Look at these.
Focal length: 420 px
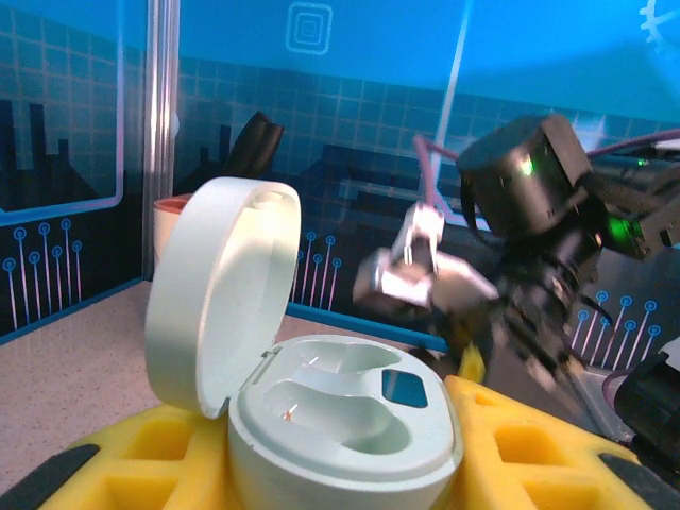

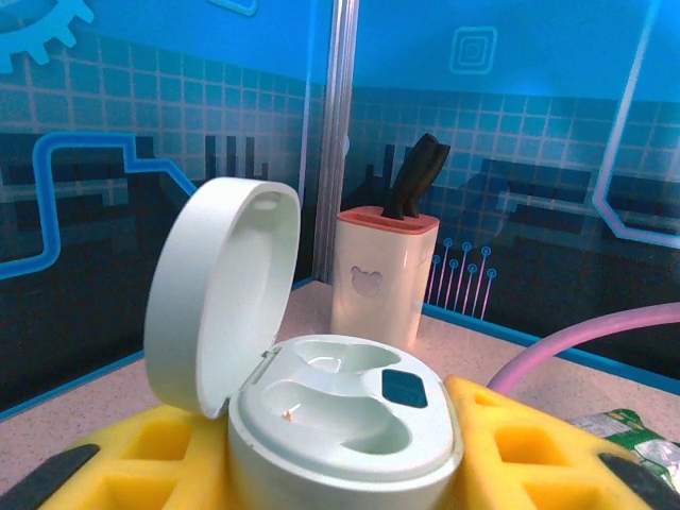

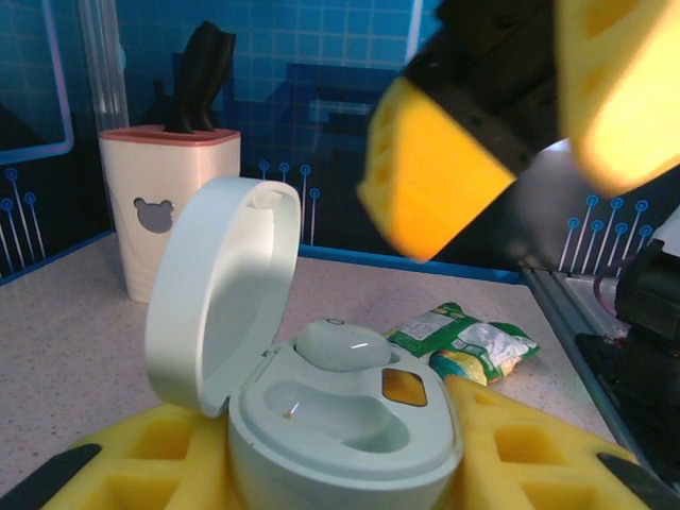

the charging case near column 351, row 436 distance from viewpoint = 2.6 inches
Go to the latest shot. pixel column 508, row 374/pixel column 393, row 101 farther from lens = Pixel column 508, row 374
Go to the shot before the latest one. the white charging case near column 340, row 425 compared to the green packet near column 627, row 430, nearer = The white charging case
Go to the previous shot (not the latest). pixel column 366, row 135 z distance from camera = 33.4 inches
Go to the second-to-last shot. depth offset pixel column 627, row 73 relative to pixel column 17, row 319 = 5.8 inches
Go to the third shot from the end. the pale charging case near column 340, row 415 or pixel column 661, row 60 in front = The pale charging case near column 340, row 415
